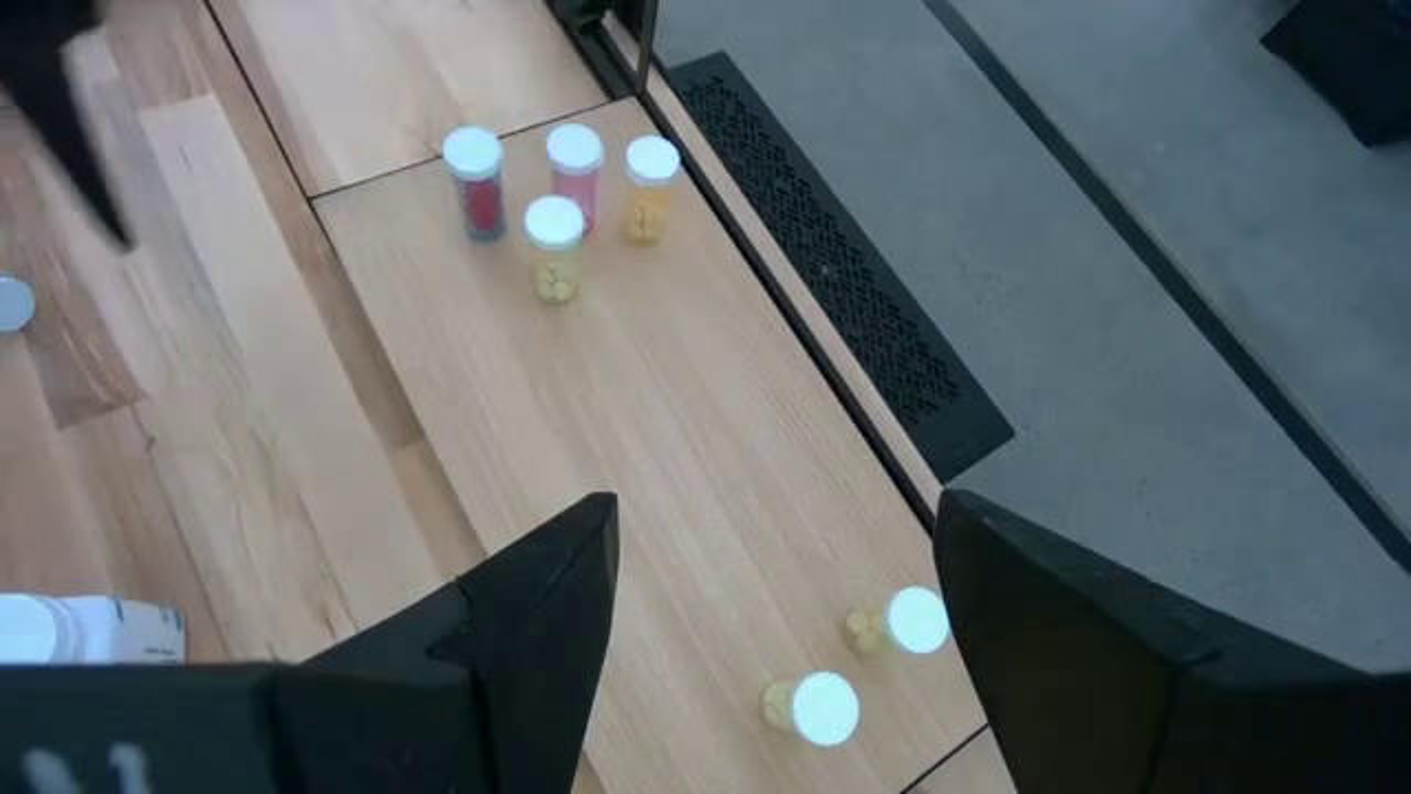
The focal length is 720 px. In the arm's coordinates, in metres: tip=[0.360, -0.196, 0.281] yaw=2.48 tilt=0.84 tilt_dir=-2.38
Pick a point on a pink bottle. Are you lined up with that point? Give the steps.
Pink bottle: pixel (576, 144)
Where the gripper would land if lowered straight down: (654, 678)
Offset right in the picture ≈ -0.055 m
Offset up in the picture ≈ 0.233 m
Picture right, in the arm's axes = (cos(yaw), sin(yaw)) = (cos(2.48), sin(2.48)) = (-0.789, 0.614)
Picture up, in the arm's axes = (-sin(yaw), cos(yaw)) = (-0.614, -0.789)
Move = offset right × picture right + offset up × picture up = -0.055 × (-0.789, 0.614) + 0.233 × (-0.614, -0.789) = (-0.100, -0.218) m
New position = tip + move = (0.360, -0.196) + (-0.100, -0.218) = (0.260, -0.414) m
Distance to move = √((-0.100)² + (-0.218)²) = 0.240 m
Lined up (within 0.02 m)? 0.240 ≥ 0.02, so no
